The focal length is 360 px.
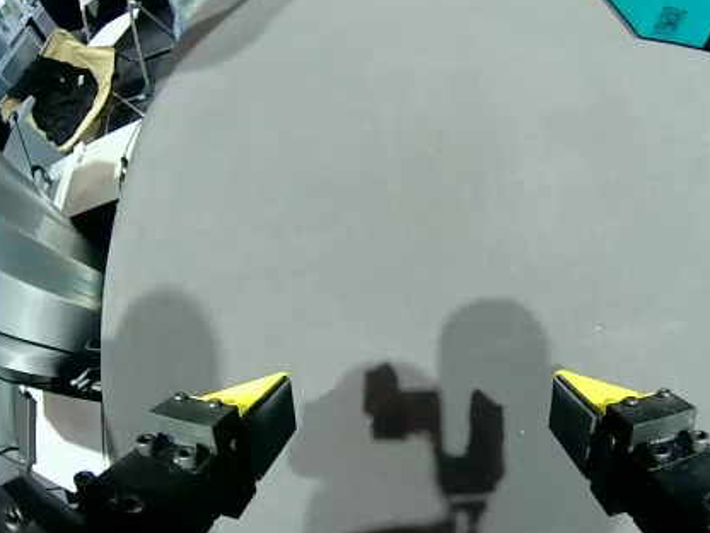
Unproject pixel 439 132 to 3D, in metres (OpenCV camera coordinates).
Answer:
(0.066, -0.110, 0.275)

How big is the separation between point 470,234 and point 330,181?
0.379 ft

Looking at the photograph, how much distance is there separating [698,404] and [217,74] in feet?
1.862

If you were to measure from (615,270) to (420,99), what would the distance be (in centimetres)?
21.5

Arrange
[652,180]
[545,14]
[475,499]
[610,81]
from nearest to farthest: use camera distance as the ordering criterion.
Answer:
[475,499], [652,180], [610,81], [545,14]

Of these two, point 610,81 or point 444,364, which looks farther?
point 610,81

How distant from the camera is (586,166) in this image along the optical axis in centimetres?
24.1

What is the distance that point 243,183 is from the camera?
0.297 m

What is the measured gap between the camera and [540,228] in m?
0.234

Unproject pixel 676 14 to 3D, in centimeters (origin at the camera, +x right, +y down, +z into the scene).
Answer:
(36.3, -30.4, 21.6)

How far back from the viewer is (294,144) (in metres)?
0.299

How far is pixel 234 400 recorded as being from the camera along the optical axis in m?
0.090

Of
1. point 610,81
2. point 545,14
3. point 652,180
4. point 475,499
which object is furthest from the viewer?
point 545,14

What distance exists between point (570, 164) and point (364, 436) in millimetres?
256

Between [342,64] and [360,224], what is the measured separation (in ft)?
0.597

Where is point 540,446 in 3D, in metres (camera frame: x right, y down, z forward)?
(0.113, 0.119, 0.191)

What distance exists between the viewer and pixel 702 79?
0.239 meters

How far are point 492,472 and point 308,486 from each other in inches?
4.80

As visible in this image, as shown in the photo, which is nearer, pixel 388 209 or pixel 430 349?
pixel 430 349

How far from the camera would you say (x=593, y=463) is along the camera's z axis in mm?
66

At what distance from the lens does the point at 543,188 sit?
243 mm

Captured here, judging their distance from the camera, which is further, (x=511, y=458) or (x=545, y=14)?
(x=545, y=14)

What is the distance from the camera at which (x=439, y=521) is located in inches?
7.44
